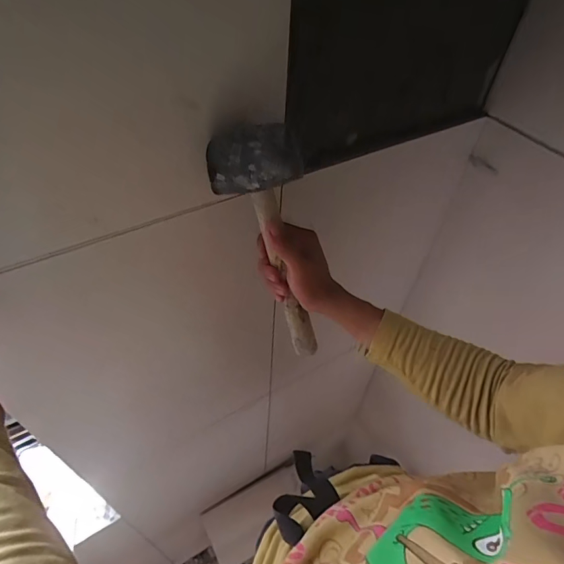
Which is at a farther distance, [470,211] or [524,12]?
[470,211]

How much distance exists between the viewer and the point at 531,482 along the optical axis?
0.233 meters

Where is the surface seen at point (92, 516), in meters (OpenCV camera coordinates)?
(-0.471, 0.583, 1.009)

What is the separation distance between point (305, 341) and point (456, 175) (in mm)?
386

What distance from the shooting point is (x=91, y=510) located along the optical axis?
1.013m

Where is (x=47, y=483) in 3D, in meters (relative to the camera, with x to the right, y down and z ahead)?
(-0.607, 0.523, 1.053)

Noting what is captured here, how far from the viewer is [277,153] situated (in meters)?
0.385

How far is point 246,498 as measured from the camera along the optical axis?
1424 millimetres

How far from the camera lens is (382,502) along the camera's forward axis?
358 mm

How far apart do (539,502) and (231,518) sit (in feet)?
4.746

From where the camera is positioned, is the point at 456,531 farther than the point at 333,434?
No

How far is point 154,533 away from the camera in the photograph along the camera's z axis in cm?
122.5

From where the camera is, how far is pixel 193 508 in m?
1.292

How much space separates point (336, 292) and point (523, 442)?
239mm

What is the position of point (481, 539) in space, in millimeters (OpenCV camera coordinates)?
(128, 165, 260)

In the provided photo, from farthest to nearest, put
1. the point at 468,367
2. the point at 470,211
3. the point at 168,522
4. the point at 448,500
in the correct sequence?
the point at 168,522
the point at 470,211
the point at 468,367
the point at 448,500

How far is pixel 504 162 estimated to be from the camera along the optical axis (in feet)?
2.257

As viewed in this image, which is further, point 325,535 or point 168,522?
point 168,522

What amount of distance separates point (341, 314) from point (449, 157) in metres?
0.356

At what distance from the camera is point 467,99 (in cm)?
66.2

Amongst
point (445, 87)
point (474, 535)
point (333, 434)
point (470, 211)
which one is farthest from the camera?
point (333, 434)

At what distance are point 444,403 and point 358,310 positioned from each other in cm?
13.7

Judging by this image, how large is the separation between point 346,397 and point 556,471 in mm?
1348
